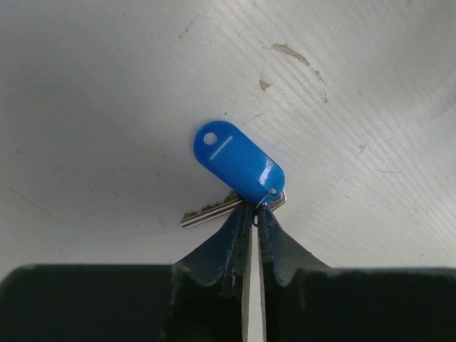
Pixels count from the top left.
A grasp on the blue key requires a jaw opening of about 0.9 in.
